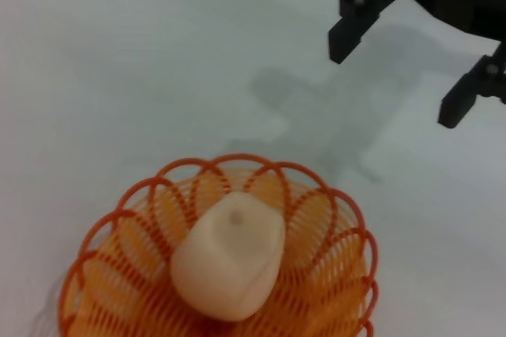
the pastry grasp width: 0.05 metres
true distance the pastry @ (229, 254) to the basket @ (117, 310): 0.06 metres
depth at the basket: 0.30 metres
